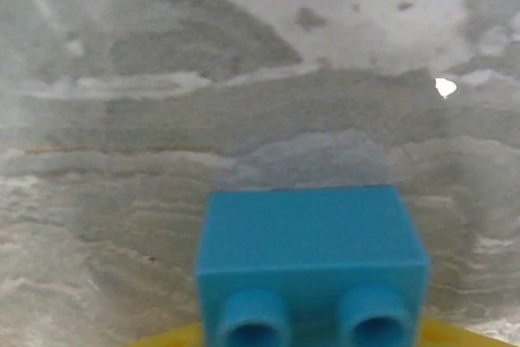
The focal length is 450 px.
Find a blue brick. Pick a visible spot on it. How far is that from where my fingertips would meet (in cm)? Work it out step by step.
Where the fingertips would meet: pixel (303, 337), depth ≈ 9.3 cm
Blue brick: pixel (313, 276), depth ≈ 6.1 cm
Forward = object depth - fingertip depth = 6.1 - 9.3 = -3.2 cm
Right of the fingertips ≈ 0.1 cm
Down from the fingertips ≈ -2.1 cm
Total distance = √(forward² + right² + down²) = √((-3.2)² + 0.1² + (-2.1)²) = 3.8 cm
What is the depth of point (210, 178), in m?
0.073
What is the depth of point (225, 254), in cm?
6.3
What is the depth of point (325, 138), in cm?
7.1
